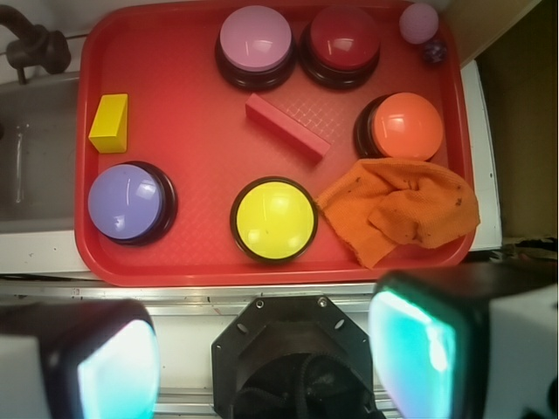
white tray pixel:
Not in view
can see the red tray:
Yes
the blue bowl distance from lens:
Not in this picture
sensor-to-spot at (278,212) distance:
11 inches
dark-red domed button position in the image:
(342,39)
